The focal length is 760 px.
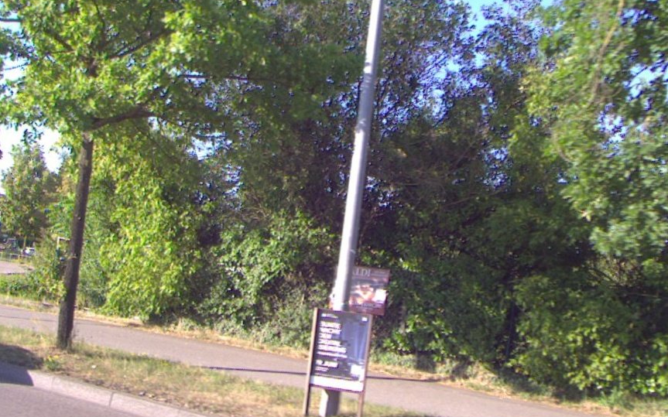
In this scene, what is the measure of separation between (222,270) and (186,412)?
8014 mm

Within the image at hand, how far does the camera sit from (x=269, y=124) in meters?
12.4

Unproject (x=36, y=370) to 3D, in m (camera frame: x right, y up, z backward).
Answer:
(-3.77, -1.98, -9.33)

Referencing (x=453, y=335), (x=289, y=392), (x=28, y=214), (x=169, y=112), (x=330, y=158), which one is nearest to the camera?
(x=289, y=392)

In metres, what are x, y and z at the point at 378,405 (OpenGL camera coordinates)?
(0.58, -2.53, -10.06)

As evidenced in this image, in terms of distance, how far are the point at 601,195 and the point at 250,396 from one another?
4.90 m

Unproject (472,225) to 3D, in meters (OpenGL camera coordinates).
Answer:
(2.64, -0.33, -14.95)

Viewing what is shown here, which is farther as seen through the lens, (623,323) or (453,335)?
(453,335)

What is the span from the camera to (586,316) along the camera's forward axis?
12.1 m

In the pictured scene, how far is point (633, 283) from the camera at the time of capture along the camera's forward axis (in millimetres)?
13248

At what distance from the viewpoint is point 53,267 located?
21.6 metres

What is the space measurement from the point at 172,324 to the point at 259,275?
8.27 feet

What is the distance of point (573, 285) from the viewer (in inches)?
504

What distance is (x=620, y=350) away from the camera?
11690 mm

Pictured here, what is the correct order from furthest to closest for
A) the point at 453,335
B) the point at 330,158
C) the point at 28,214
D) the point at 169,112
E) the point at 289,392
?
1. the point at 28,214
2. the point at 330,158
3. the point at 453,335
4. the point at 169,112
5. the point at 289,392

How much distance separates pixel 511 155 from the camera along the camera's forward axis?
1268 centimetres

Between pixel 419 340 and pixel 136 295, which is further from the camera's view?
pixel 136 295

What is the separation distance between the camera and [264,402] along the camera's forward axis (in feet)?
31.0

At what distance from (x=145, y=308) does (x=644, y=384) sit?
1019 centimetres

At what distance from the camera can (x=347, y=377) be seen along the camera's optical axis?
8.67 metres

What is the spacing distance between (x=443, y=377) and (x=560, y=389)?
6.42 feet

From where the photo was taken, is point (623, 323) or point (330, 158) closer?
point (623, 323)

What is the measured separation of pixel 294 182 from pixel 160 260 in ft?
13.6
